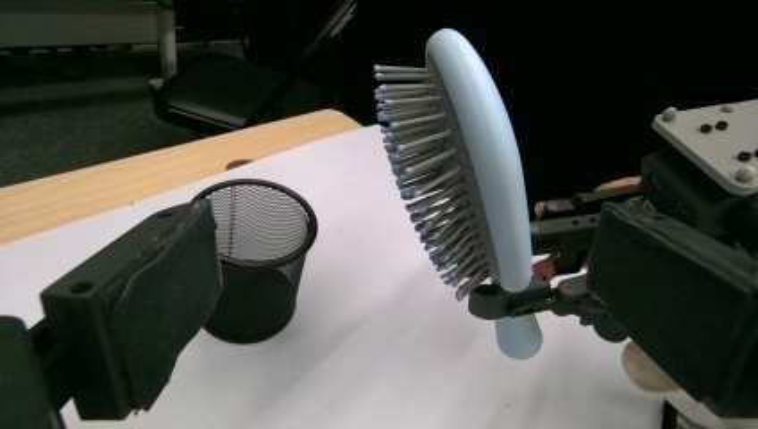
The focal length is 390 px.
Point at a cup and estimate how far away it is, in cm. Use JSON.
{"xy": [263, 217], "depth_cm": 32.6}
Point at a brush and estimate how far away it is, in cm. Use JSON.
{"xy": [451, 147], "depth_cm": 13.1}
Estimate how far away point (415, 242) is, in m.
0.454
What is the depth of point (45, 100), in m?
1.468
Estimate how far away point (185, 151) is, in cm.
49.8
